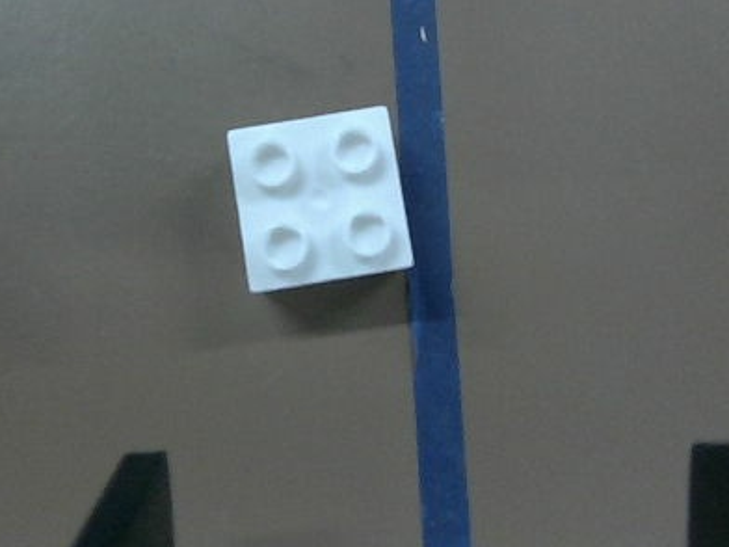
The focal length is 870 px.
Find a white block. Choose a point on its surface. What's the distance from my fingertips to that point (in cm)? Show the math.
Where the fingertips would meet: at (424, 471), depth ≈ 16.0 cm
White block: at (317, 192), depth ≈ 16.4 cm
Forward = object depth - fingertip depth = 16.4 - 16.0 = 0.4 cm
Right of the fingertips ≈ -2.0 cm
Down from the fingertips ≈ -5.1 cm
Distance = √(forward² + right² + down²) = √(0.4² + (-2.0)² + (-5.1)²) = 5.5 cm
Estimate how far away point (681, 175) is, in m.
0.19
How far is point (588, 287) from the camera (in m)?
0.18
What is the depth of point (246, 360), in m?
0.18
